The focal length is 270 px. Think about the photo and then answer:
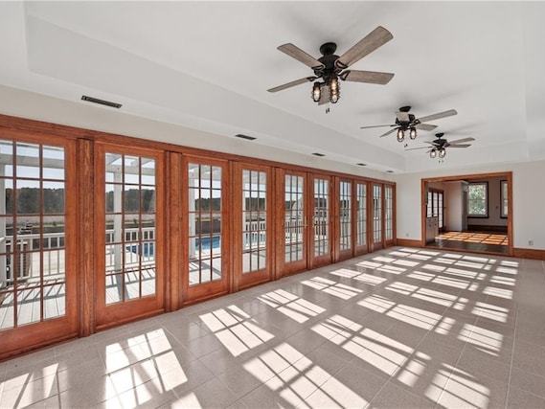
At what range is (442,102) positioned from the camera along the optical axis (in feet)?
13.3

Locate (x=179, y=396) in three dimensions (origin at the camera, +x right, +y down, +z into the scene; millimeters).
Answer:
(-706, 1447, 1994)

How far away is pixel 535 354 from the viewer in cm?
264

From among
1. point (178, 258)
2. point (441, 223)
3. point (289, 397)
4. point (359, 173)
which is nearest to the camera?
point (289, 397)

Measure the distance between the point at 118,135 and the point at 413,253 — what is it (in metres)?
7.73

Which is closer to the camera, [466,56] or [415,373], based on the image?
[415,373]

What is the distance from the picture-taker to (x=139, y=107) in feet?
9.44

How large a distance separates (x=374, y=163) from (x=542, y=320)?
4.30 metres

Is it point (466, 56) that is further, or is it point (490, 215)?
point (490, 215)

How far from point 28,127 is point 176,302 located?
2.58 m

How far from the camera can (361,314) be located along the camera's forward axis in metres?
3.50

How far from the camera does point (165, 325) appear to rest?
314 centimetres

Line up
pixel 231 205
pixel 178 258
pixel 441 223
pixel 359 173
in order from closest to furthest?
pixel 178 258 < pixel 231 205 < pixel 359 173 < pixel 441 223

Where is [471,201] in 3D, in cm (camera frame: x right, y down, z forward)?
(988, -14, 1395)

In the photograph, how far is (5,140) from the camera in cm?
242

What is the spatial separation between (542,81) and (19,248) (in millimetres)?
5306

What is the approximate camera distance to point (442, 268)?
5.98m

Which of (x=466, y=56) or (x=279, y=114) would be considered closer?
(x=466, y=56)

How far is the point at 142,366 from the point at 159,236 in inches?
60.7

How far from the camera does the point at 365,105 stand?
13.7ft

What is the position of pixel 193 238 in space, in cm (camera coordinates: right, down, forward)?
(-116, 51, 390)

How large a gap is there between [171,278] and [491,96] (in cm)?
505

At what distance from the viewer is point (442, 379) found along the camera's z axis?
2.25m
